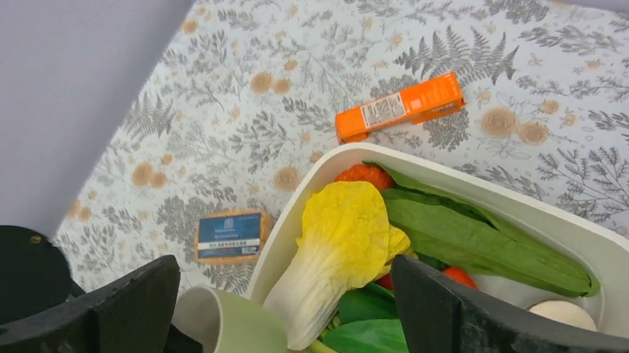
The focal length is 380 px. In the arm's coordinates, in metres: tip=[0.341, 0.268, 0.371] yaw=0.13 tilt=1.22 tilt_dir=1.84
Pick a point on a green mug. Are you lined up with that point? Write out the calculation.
Green mug: pixel (237, 329)
Going straight down, the gripper lands at: (395, 315)
Error right in the image ≈ -0.108 m
Error up in the image ≈ -0.021 m
Image right, in the arm's axes = (cos(yaw), sin(yaw)) = (cos(0.13), sin(0.13)) = (0.992, 0.130)
Image up, in the arm's axes = (-sin(yaw), cos(yaw)) = (-0.130, 0.992)
Move = error right · image right + error up · image up = -0.108 · (0.992, 0.130) + (-0.021) · (-0.130, 0.992) = (-0.104, -0.035) m
Goal = tip + move = (0.341, 0.268) + (-0.104, -0.035) = (0.237, 0.233) m
Distance to move = √((-0.104)² + (-0.035)²) = 0.110 m
Lined up (within 0.02 m)? 0.110 ≥ 0.02, so no
